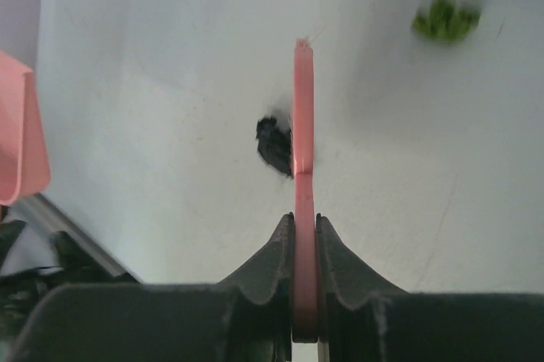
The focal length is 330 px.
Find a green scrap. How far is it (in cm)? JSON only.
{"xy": [446, 26], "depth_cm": 25.6}
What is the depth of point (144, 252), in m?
0.483
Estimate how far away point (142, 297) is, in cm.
3.3
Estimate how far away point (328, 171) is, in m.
0.332
